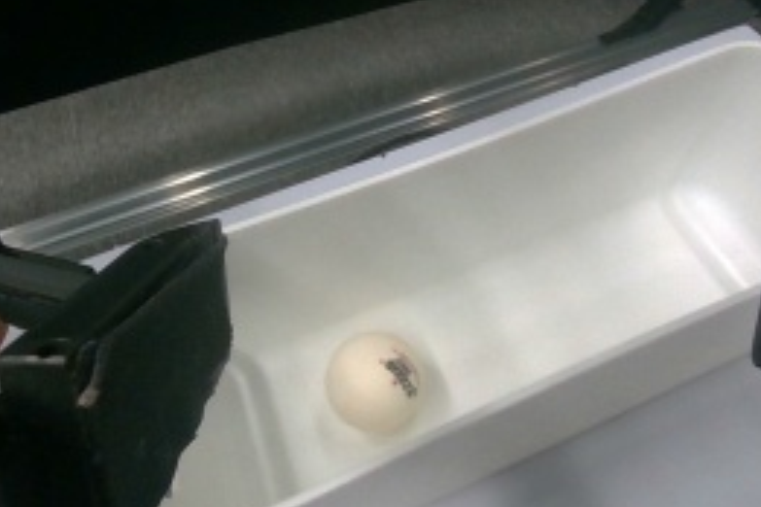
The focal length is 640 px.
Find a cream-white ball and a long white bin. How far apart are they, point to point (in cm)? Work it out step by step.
Cream-white ball: at (374, 386), depth ≈ 25.9 cm
Long white bin: at (546, 243), depth ≈ 31.0 cm
Offset across the image ≈ 9.8 cm
Depth offset = 31.0 - 25.9 = 5.1 cm
Distance = √(offset across the image² + depth offset²) = √(9.8² + 5.1²) = 11.0 cm
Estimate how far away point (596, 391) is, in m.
0.212
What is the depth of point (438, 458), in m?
0.193
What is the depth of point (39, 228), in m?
1.198
